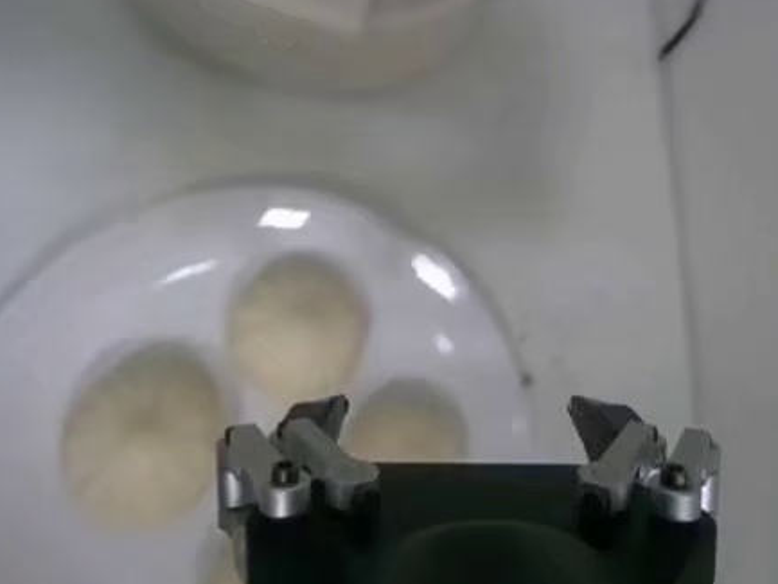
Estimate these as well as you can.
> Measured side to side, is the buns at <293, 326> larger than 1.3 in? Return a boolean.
True
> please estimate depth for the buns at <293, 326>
The estimated depth of the buns at <293, 326> from the camera is 34.3 cm.
